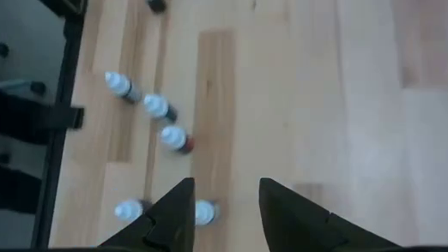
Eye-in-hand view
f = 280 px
Question: If you stood behind the camera looking the way it points, which hand would be on the side of the tiny white-capped bottle at column 123, row 87: right or left?
1) left
2) right
Answer: 1

Question: Which of the white cap at column 172, row 135 or the tiny white-capped bottle at column 123, row 87 leaves more empty space between itself and the top of the image?
1) the tiny white-capped bottle
2) the white cap
Answer: 2

Question: Ranking the objects by how close they appear to the image's bottom edge, closest first, does the white cap at column 172, row 135 rank above the tiny white-capped bottle at column 123, row 87?
1) yes
2) no
Answer: 1

